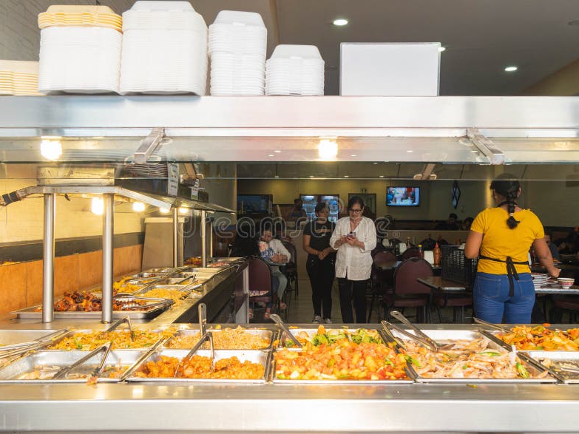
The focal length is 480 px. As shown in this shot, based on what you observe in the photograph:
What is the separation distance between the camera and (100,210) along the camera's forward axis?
2986 millimetres

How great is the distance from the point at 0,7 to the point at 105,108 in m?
1.44

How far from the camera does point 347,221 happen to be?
5.79 m

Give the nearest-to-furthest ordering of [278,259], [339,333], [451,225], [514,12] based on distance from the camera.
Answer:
[339,333], [514,12], [278,259], [451,225]

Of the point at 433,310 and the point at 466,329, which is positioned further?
the point at 433,310

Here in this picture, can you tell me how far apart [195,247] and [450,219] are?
9444 millimetres

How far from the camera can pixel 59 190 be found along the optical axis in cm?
245

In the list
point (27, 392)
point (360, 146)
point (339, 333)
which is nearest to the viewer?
point (27, 392)

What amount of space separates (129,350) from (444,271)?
13.4 ft

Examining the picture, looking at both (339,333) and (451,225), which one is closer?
(339,333)

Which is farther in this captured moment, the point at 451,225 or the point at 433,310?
the point at 451,225

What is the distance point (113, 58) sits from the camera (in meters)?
1.70

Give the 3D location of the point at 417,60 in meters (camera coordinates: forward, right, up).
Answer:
(1.76, 0.47, 0.57)

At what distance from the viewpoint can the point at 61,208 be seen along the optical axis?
3.38 m

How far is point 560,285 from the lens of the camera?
14.3ft

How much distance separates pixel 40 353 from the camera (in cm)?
189

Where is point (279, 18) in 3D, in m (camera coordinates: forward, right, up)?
(6.02, -0.13, 2.48)

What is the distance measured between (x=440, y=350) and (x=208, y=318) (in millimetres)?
1815

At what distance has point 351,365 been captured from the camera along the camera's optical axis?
169 cm

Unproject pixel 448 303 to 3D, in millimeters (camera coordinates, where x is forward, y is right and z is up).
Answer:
(5238, 1726, -939)

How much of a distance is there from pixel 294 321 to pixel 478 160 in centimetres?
531

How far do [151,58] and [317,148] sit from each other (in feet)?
2.26

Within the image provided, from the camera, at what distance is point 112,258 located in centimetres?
250
